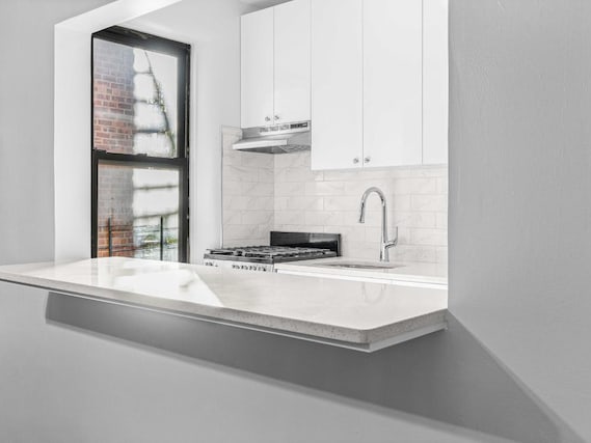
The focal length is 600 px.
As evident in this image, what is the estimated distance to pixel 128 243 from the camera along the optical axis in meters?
3.69

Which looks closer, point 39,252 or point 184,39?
point 39,252

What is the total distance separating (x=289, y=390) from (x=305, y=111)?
8.05ft

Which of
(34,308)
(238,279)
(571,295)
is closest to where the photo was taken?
(571,295)

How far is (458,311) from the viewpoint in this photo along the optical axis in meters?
1.36

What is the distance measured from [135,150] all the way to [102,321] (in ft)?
5.29

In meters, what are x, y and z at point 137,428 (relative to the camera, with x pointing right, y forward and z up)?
(-0.58, 2.22, -0.77)

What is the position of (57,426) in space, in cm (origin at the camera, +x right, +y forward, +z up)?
(-104, 263, -90)

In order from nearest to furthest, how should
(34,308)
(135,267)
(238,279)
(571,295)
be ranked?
(571,295) < (238,279) < (135,267) < (34,308)

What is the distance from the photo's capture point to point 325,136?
3.74m

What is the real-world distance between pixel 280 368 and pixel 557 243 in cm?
85

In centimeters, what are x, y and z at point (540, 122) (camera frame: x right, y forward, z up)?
(51, 123, 20)

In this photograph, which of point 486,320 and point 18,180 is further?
point 18,180

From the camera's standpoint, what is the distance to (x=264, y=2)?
4216 mm

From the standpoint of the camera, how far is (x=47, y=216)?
2659 mm

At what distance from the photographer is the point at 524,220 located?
125 centimetres

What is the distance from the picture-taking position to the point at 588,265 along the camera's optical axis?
1169 mm

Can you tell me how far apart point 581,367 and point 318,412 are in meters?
0.71

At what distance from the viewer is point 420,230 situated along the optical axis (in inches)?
144

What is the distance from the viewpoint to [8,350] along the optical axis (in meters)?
2.97

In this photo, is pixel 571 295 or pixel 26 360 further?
pixel 26 360

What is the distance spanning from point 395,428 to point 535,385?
379 millimetres

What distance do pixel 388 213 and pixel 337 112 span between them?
718mm
